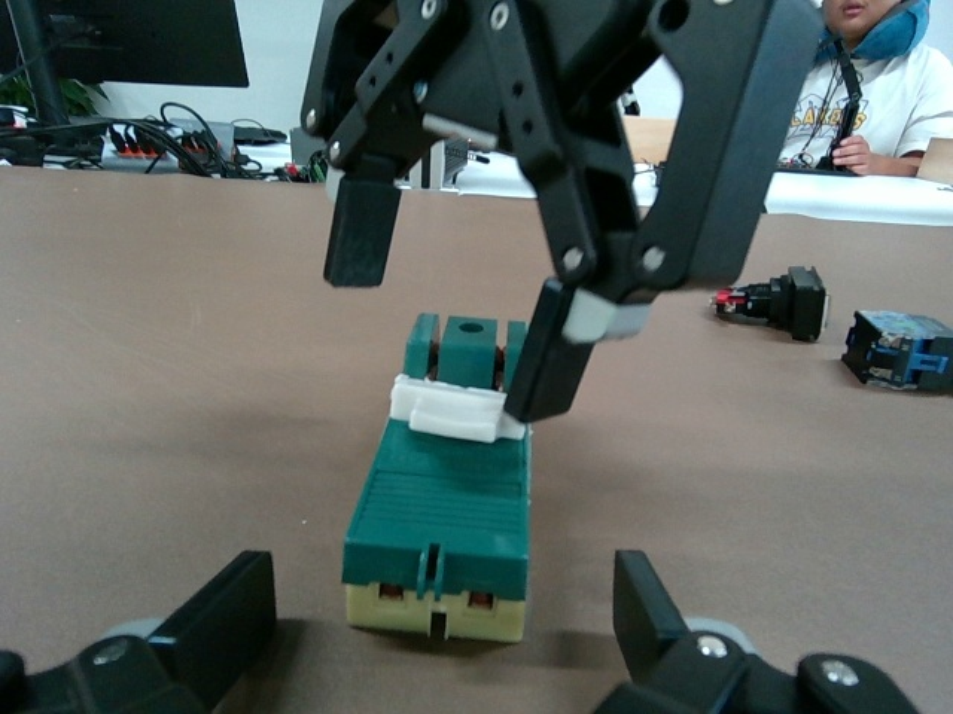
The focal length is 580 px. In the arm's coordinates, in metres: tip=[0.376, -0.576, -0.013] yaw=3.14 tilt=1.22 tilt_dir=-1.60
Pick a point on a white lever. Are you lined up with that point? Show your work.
White lever: at (447, 415)
Where the gripper would land if lowered straight down: (444, 581)
Gap right in the picture ≈ -0.002 m
Gap up in the picture ≈ 0.014 m
Picture right, in the arm's axes = (cos(yaw), sin(yaw)) = (cos(3.14), sin(3.14)) = (-1.000, 0.002)
Picture up, in the arm's axes = (-sin(yaw), cos(yaw)) = (-0.002, -1.000)
Move = gap right · picture right + gap up · picture up = -0.002 · (-1.000, 0.002) + 0.014 · (-0.002, -1.000) = (0.002, -0.014) m
Goal = tip + move = (0.376, -0.576) + (0.002, -0.014) = (0.378, -0.590) m
Length of the move = √(0.002² + (-0.014)²) = 0.014 m
Lined up (within 0.02 m)? 0.014 < 0.02, so yes
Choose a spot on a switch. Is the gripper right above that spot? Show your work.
Switch: at (441, 521)
Where the gripper would land if lowered straight down: (444, 581)
Gap right in the picture ≈ -0.001 m
Gap up in the picture ≈ -0.012 m (as if seen from straight overhead; perspective puts the point's pixel above the landing spot)
Picture right, in the arm's axes = (cos(yaw), sin(yaw)) = (cos(3.14), sin(3.14)) = (-1.000, 0.002)
Picture up, in the arm's axes = (-sin(yaw), cos(yaw)) = (-0.002, -1.000)
Move = gap right · picture right + gap up · picture up = -0.001 · (-1.000, 0.002) + (-0.012) · (-0.002, -1.000) = (0.001, 0.012) m
Goal = tip + move = (0.376, -0.576) + (0.001, 0.012) = (0.377, -0.564) m
Length of the move = √(0.001² + 0.012²) = 0.012 m
Lined up (within 0.02 m)? 0.012 < 0.02, so yes
